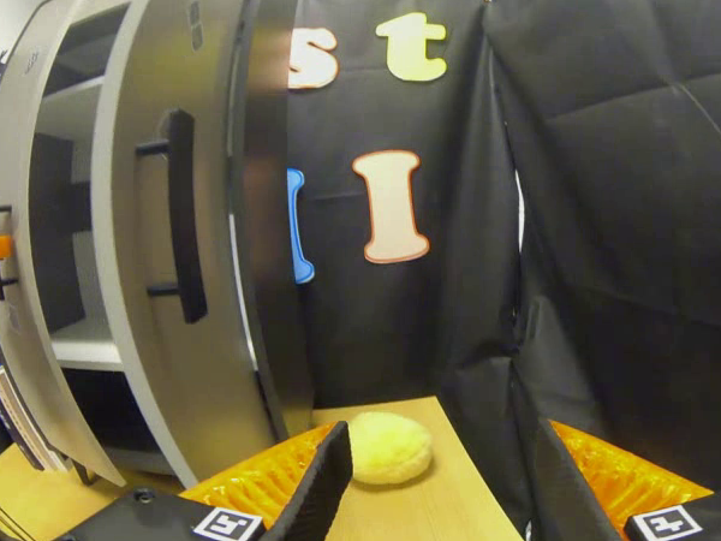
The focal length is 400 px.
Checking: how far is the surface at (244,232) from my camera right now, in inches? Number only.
17.2

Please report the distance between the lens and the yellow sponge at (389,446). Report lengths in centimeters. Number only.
62.8

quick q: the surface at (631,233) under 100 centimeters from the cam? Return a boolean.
True

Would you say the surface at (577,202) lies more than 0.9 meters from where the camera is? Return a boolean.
False

